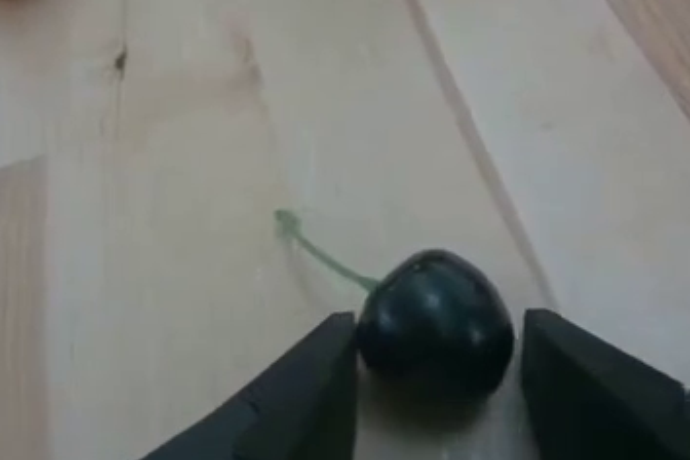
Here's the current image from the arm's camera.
left-right and up-down from the gripper's centerline to the small dark cherry at [433, 320] - 0.2 cm to the left / 0.9 cm up
